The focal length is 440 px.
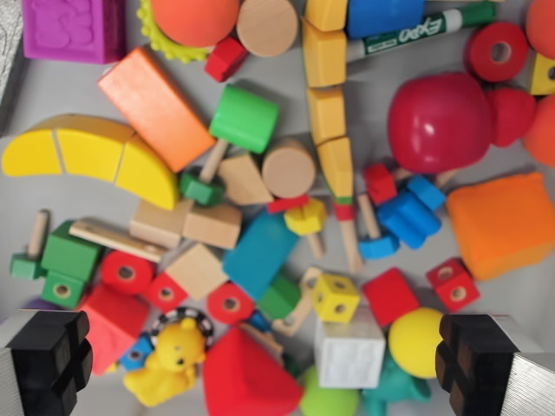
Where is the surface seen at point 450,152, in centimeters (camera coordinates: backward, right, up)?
(-32.1, 12.1, 4.1)

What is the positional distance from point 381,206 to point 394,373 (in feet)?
0.530

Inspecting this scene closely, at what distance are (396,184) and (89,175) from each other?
0.264 m

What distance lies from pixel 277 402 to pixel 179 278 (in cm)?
14.1

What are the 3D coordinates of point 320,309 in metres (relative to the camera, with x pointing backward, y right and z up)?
(-0.407, 0.034, -0.093)

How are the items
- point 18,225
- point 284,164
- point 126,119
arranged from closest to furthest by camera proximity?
1. point 284,164
2. point 126,119
3. point 18,225

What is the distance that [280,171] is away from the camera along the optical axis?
34.7cm

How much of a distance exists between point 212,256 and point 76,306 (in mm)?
131

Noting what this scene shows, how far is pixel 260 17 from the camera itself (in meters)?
0.303

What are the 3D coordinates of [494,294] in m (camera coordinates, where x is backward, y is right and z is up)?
(-0.451, 0.215, -0.087)

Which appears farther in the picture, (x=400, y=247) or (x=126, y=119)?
(x=400, y=247)

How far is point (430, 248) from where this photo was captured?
42.7 centimetres

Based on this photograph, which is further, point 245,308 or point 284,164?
point 245,308

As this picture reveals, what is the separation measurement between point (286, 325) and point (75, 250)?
21.2 centimetres

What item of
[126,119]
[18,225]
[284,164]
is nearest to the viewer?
[284,164]

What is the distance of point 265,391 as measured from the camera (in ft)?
1.280

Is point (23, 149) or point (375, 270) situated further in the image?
point (375, 270)

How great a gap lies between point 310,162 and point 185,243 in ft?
0.494

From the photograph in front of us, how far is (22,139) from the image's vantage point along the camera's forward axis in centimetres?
34.1

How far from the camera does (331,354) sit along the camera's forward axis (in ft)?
1.322

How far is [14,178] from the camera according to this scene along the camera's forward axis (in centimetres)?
38.4

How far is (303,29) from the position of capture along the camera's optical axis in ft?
1.114

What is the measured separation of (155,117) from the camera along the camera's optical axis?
35.0 centimetres
